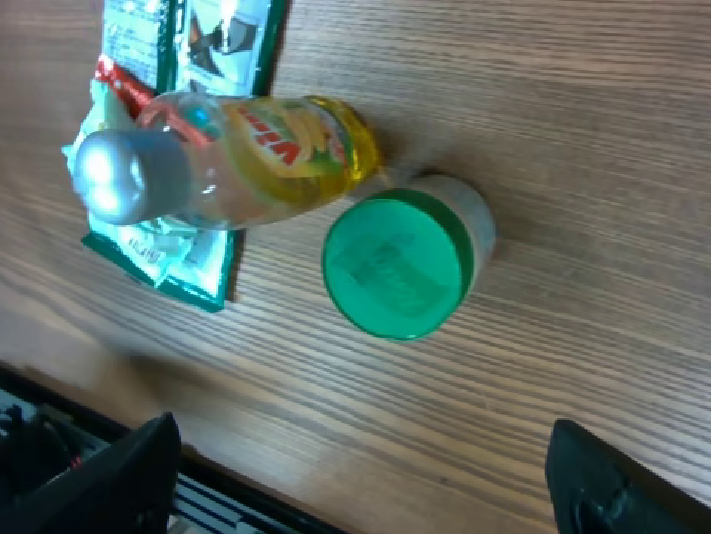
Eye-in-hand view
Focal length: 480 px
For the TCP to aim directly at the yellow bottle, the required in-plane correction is 5.0 cm to the left and 3.1 cm up.
